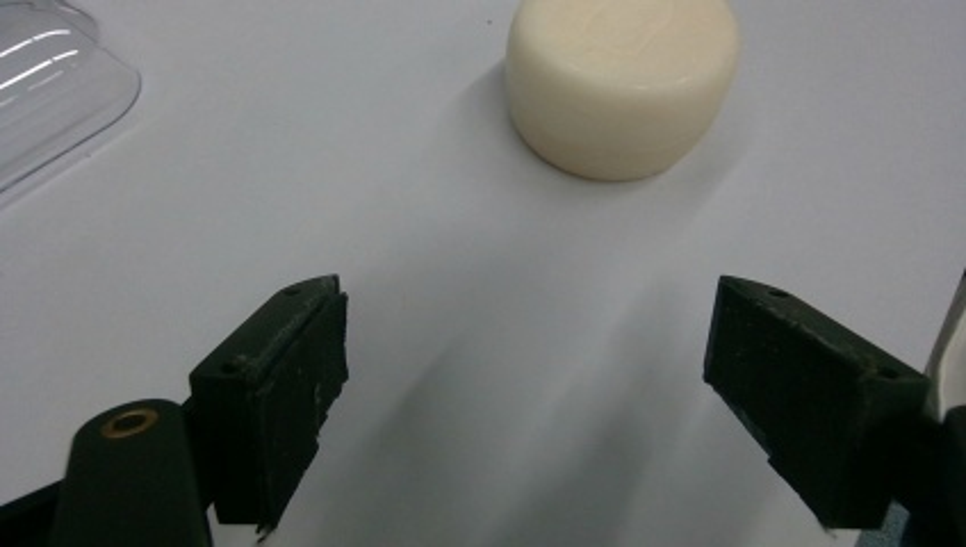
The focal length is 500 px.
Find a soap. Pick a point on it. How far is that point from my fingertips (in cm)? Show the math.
Where the fingertips would meet: at (525, 306), depth ≈ 11.4 cm
Soap: at (620, 85), depth ≈ 12.5 cm
Forward = object depth - fingertip depth = 12.5 - 11.4 = 1.1 cm
Right of the fingertips ≈ 2.5 cm
Down from the fingertips ≈ -5.5 cm
Straight-line distance = sqrt(forward^2 + right^2 + down^2) = sqrt(1.1^2 + 2.5^2 + (-5.5)^2) = 6.1 cm
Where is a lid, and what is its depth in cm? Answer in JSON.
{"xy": [51, 94], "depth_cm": 17.2}
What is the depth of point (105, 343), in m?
0.14
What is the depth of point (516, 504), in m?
0.12
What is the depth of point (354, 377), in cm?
13.2
